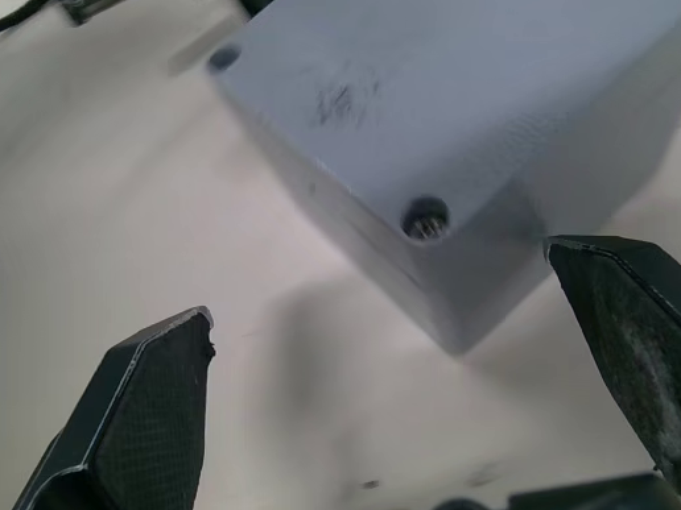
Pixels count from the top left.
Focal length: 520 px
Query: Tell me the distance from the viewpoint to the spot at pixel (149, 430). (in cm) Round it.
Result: About 7 centimeters from the camera.
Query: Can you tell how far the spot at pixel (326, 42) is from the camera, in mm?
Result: About 99 millimeters.
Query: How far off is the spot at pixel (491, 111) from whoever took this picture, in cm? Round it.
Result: The spot at pixel (491, 111) sits about 8 centimeters away.
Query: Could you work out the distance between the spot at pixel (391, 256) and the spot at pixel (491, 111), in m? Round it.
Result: Close to 0.03 meters.
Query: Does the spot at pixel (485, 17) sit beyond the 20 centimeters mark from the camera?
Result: No.
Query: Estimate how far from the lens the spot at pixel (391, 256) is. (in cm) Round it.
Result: Depth: 9 centimeters.
